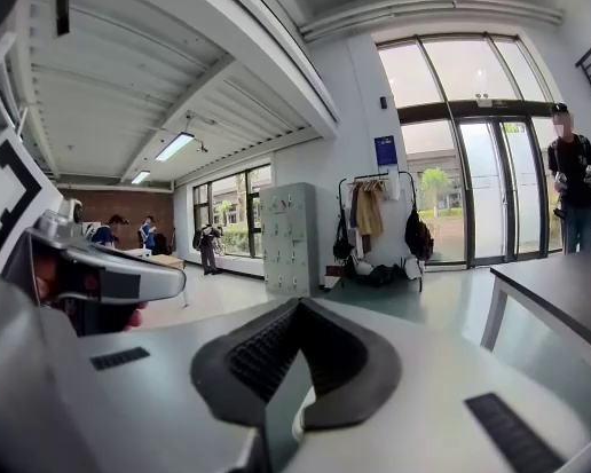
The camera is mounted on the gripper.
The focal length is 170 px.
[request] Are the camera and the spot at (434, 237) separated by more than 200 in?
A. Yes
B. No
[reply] B.
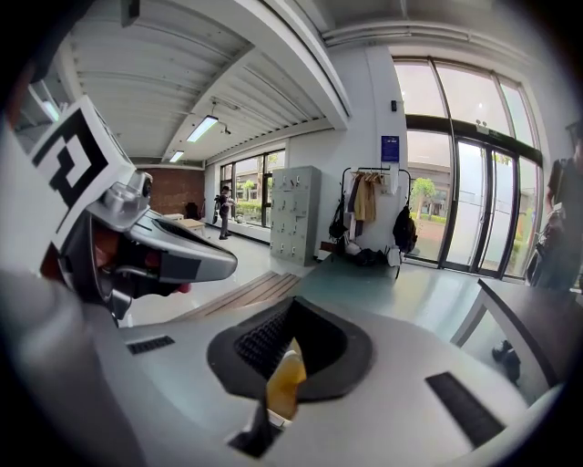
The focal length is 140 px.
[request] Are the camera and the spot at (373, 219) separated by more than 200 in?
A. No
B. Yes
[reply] A.
